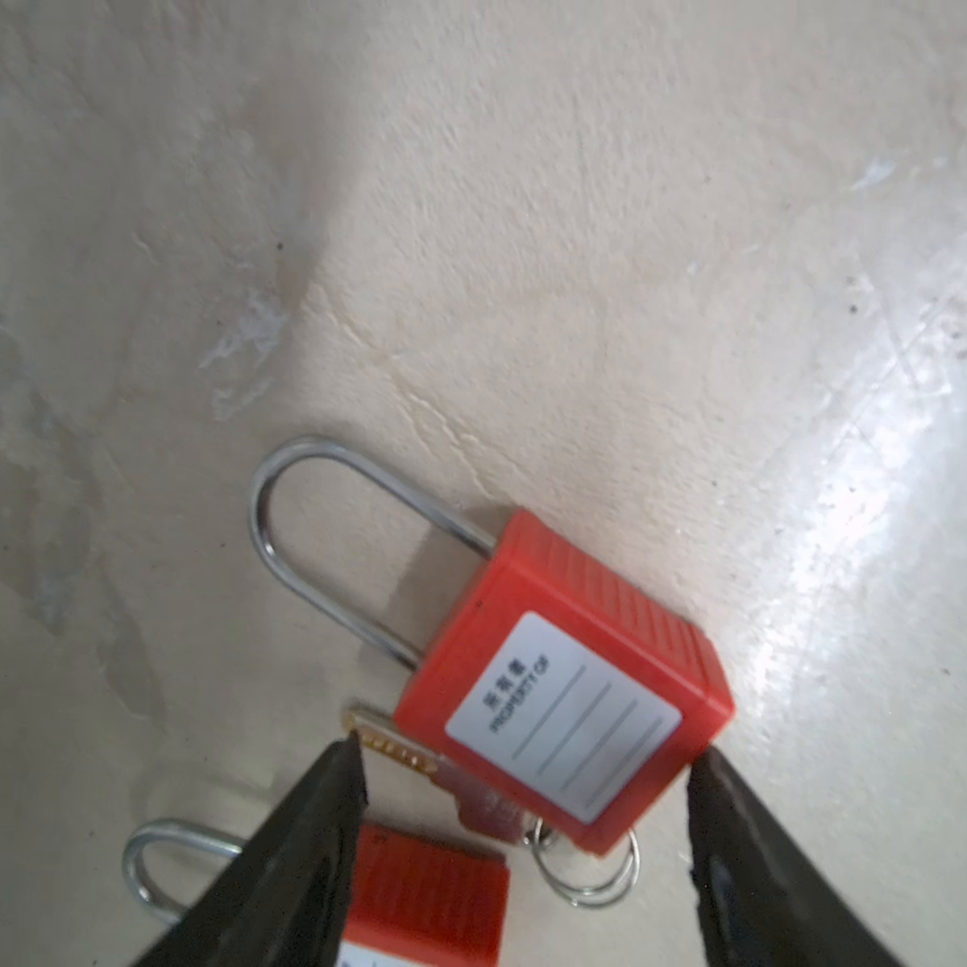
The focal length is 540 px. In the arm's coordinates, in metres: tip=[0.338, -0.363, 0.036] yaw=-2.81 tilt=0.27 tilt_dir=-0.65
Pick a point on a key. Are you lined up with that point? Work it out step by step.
Key: pixel (493, 817)
Spot straight below the gripper: (519, 780)
Error right in the image ≈ -0.009 m
Error up in the image ≈ -0.027 m
Image right, in the arm's axes = (cos(yaw), sin(yaw)) = (cos(-2.81), sin(-2.81)) = (-0.946, -0.326)
Image up, in the arm's axes = (-sin(yaw), cos(yaw)) = (0.326, -0.946)
Move = error right × image right + error up × image up = -0.009 × (-0.946, -0.326) + (-0.027) × (0.326, -0.946) = (0.000, 0.028) m
New position = tip + move = (0.338, -0.363) + (0.000, 0.028) = (0.338, -0.335) m
Length of the move = √(0.000² + 0.028²) = 0.028 m
Lined up (within 0.02 m)? 0.028 ≥ 0.02, so no
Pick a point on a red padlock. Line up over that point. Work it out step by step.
Red padlock: pixel (568, 693)
Spot straight below the gripper: (519, 780)
Error right in the image ≈ 0.008 m
Error up in the image ≈ 0.017 m
Image right, in the arm's axes = (cos(yaw), sin(yaw)) = (cos(-2.81), sin(-2.81)) = (-0.946, -0.326)
Image up, in the arm's axes = (-sin(yaw), cos(yaw)) = (0.326, -0.946)
Move = error right × image right + error up × image up = 0.008 × (-0.946, -0.326) + 0.017 × (0.326, -0.946) = (-0.002, -0.019) m
New position = tip + move = (0.338, -0.363) + (-0.002, -0.019) = (0.336, -0.382) m
Length of the move = √((-0.002)² + (-0.019)²) = 0.019 m
Lined up already (within 0.02 m)? 0.019 < 0.02, so yes
